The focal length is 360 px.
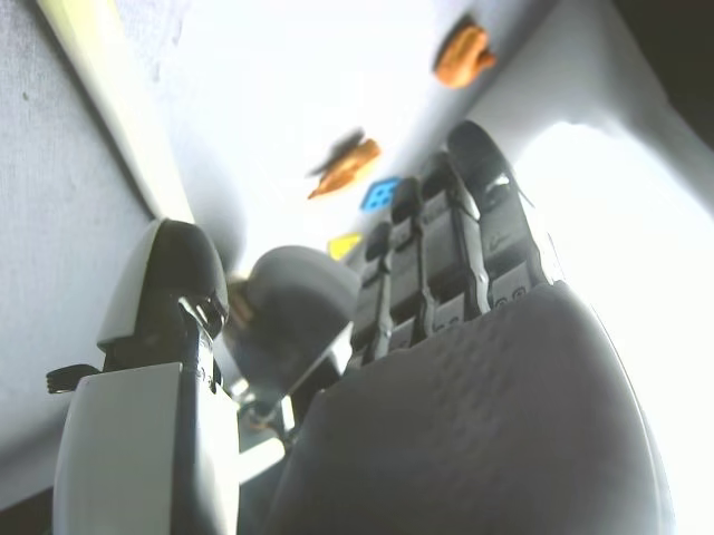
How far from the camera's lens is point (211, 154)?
0.236 m

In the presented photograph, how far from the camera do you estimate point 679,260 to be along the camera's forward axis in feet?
1.056

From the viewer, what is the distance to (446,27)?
0.884 feet

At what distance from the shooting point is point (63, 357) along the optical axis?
0.326 m

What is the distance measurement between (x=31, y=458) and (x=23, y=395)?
0.749 feet

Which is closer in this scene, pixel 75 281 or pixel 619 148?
pixel 75 281

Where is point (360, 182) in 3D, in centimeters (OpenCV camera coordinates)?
(-1.8, -10.1, 38.2)

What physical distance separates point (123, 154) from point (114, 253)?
92 millimetres

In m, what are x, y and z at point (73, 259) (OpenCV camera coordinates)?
(-0.207, -0.012, 0.242)

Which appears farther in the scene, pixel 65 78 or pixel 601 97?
pixel 601 97

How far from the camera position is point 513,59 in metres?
0.358

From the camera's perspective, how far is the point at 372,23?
228mm

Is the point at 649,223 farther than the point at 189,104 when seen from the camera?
Yes

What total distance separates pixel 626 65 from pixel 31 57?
0.429 m

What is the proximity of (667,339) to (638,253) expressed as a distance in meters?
0.091

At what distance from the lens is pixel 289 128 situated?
0.259m

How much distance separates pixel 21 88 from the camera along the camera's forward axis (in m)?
0.148

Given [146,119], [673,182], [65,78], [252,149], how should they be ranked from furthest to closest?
[673,182] > [252,149] > [146,119] > [65,78]

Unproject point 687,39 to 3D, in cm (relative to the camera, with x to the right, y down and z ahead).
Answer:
(28.1, -21.6, 31.8)

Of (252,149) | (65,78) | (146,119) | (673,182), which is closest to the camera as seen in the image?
(65,78)

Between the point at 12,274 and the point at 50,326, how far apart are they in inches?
3.02

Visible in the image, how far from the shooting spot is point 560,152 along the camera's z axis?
355 mm

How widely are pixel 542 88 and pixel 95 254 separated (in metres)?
0.404
